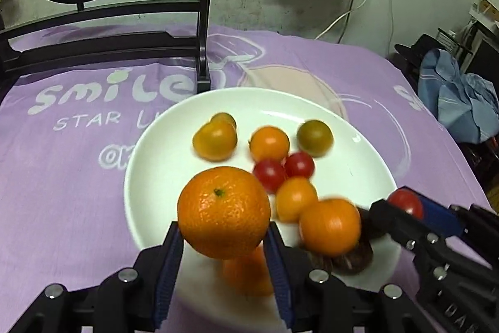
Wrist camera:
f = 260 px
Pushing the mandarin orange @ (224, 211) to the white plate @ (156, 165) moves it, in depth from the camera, farther
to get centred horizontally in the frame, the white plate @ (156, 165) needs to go right.
